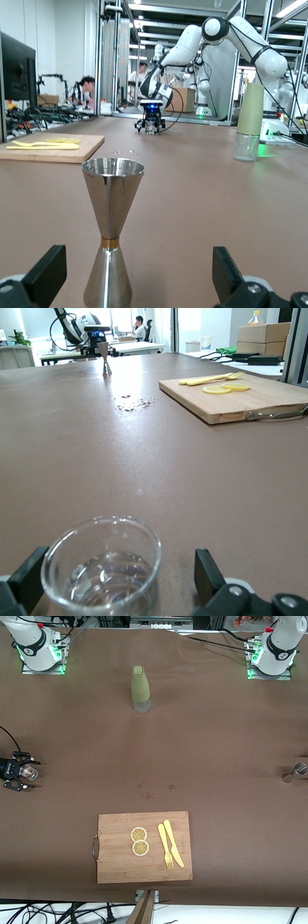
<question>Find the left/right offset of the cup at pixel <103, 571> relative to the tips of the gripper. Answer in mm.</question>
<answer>14 mm left</answer>
